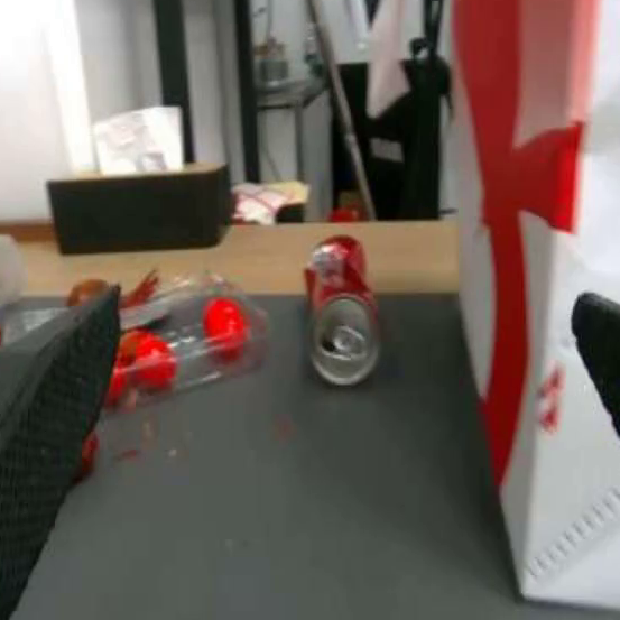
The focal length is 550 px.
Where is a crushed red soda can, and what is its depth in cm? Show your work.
Position in the image: (343, 333)
Edge pixels: (309, 312), (376, 308)
Size in the image = √((376 - 309)² + (312 - 308)²) = 67 px
Real size ≈ 4.9 cm
Distance from the camera = focal length × real size / size in the image = 550 × 4.9 / 67 = 40.2 cm
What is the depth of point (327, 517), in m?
0.30
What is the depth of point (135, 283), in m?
0.63
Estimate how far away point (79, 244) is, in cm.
73.2
